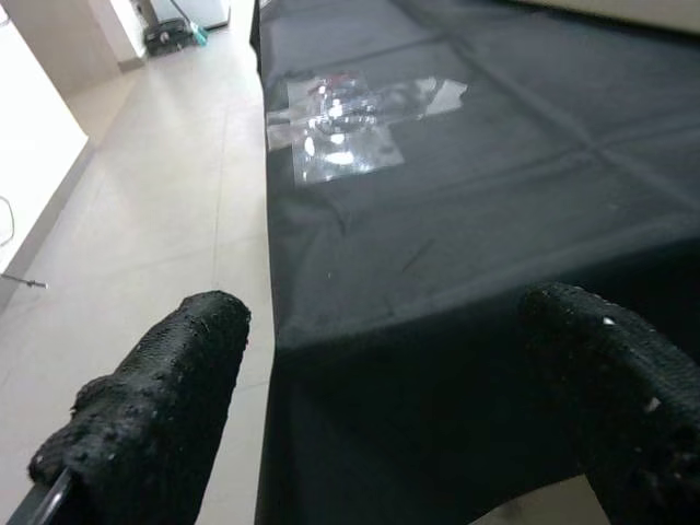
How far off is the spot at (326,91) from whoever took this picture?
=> Somewhere near 0.341 m.
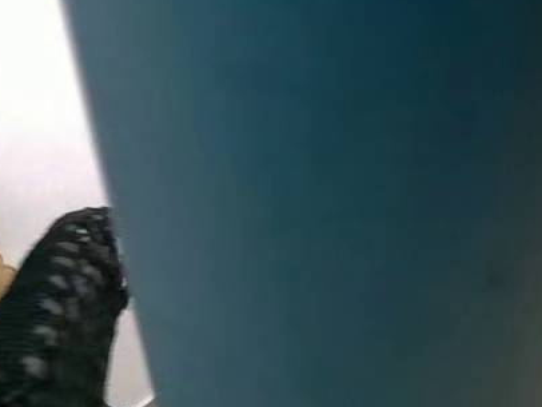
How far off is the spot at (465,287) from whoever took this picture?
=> Somewhere near 0.068 m.
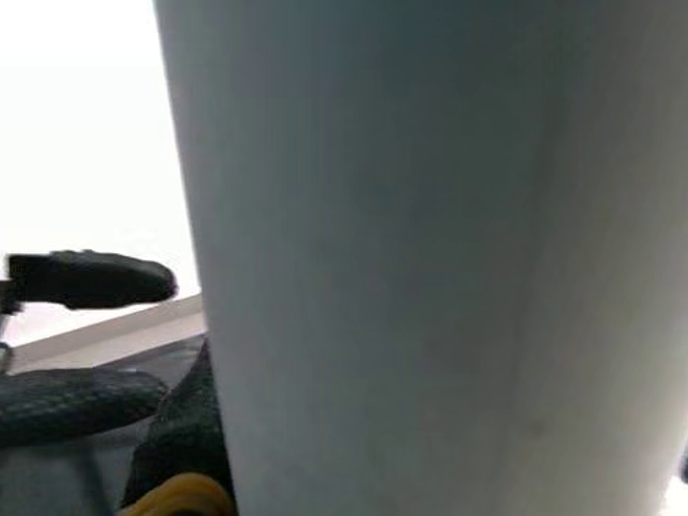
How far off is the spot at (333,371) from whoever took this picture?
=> Somewhere near 0.054 m.
